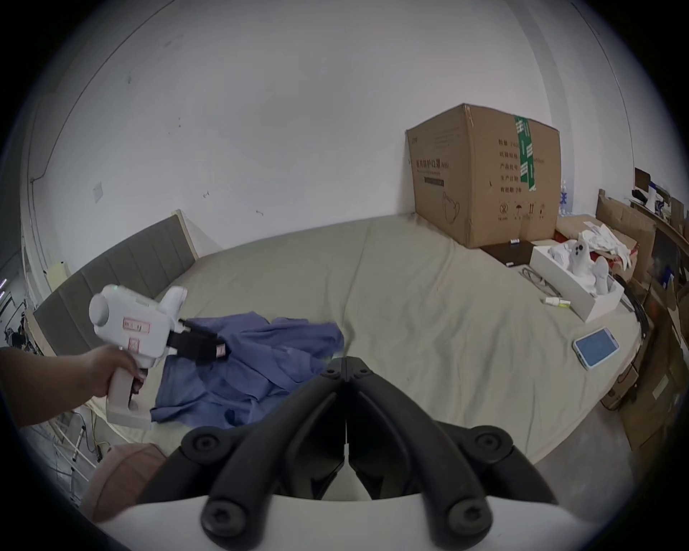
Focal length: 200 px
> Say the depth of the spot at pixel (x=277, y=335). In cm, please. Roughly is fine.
Around 35 cm.
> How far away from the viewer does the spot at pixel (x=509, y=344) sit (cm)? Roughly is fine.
Roughly 28 cm.
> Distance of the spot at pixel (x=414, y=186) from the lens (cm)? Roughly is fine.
Approximately 106 cm.
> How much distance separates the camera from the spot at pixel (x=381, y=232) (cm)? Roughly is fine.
It's about 89 cm away.
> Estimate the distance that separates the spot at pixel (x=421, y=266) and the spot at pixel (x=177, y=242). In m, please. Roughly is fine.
Straight line: 1.39 m.
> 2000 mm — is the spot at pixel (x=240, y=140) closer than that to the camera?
yes
